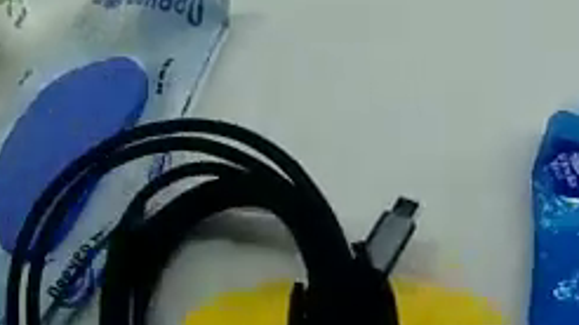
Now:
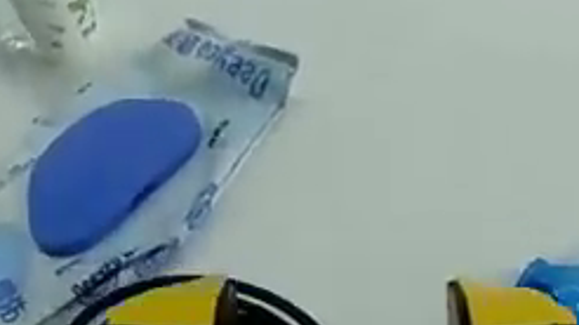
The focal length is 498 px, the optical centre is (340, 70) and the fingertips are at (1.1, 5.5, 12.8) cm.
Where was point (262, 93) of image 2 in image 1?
[201, 18]
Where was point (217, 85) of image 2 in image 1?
[154, 27]
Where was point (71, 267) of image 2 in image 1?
[44, 269]
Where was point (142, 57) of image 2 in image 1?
[75, 25]
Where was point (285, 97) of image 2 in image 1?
[227, 15]
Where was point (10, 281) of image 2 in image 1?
out of view
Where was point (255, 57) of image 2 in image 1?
out of view
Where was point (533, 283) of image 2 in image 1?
[555, 147]
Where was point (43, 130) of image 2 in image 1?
out of view
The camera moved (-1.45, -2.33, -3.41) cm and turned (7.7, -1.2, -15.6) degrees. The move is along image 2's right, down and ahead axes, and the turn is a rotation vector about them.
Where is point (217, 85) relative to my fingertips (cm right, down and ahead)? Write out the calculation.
Same point in image 1: (154, 27)
Lens distortion: too large to triangulate
Estimated depth ≈ 27.8 cm
Right of the camera = (x − centre x) × depth ÷ focal length = (217 − 340) × 27.8 ÷ 498 = -6.9 cm
Down from the camera = (y − centre y) × depth ÷ focal length = (85 − 70) × 27.8 ÷ 498 = 0.8 cm
From the fingertips = (right, down, depth) − fingertips = (-6.9, 0.8, 27.8) − (1.1, 5.5, 12.8) = (-8.0, -4.7, 15.0) cm
Between the fingers? no
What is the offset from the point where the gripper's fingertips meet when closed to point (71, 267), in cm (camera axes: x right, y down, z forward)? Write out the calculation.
Same point in image 1: (44, 269)
Lens distortion: too large to triangulate
Estimated depth ≈ 19.5 cm
Right of the camera ≈ -12.6 cm
Down from the camera ≈ 9.2 cm
From the fingertips = (right, down, depth) − fingertips = (-12.6, 9.2, 19.5) − (1.1, 5.5, 12.8) = (-13.7, 3.7, 6.7) cm
Between the fingers? no
